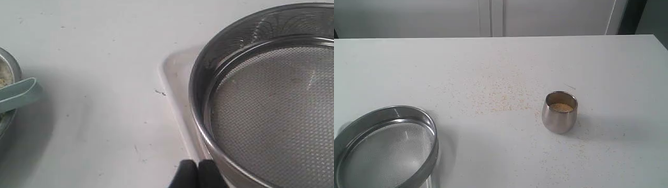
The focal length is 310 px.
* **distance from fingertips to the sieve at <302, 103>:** 20.5 cm
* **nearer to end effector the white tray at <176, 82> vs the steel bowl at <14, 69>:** the white tray
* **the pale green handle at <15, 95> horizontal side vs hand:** left
